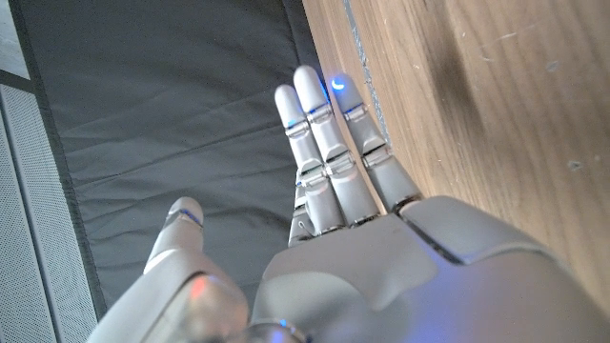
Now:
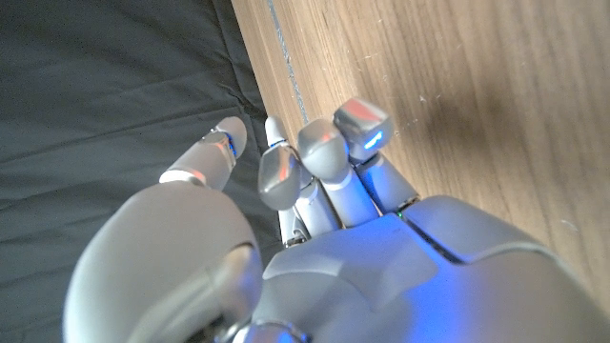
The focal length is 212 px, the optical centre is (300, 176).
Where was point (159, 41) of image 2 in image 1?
[241, 62]
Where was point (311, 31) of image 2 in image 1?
[398, 20]
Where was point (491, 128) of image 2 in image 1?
out of view
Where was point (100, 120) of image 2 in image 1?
[193, 136]
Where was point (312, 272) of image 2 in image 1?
moved
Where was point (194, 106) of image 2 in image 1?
[268, 120]
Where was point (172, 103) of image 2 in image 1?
[249, 118]
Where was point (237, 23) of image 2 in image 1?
[311, 34]
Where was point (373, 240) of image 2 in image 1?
moved
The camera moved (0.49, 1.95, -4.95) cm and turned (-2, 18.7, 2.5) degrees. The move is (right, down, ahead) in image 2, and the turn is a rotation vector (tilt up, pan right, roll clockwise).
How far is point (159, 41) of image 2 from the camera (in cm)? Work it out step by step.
In image 1: (241, 62)
Lens distortion: small, but non-square pixels can throw off triangulation
Depth by eye ≈ 53.8 cm
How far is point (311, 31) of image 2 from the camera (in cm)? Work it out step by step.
In image 1: (398, 20)
Lens distortion: small, but non-square pixels can throw off triangulation
Depth by eye ≈ 26.6 cm
